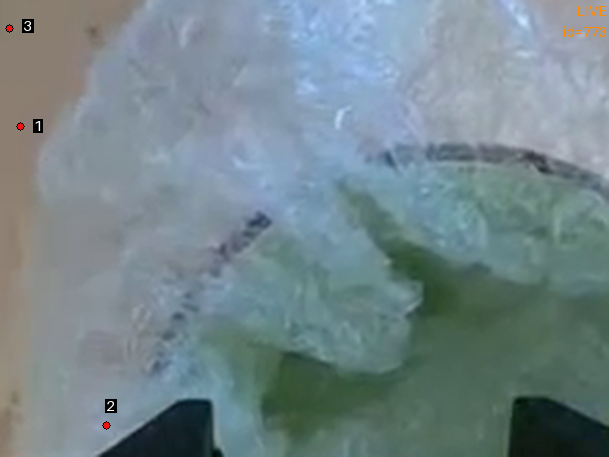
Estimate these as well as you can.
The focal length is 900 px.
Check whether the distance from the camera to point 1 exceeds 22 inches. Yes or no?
no

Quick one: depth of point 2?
8.6 inches

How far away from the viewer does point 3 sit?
9.3 inches

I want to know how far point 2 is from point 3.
4.2 inches

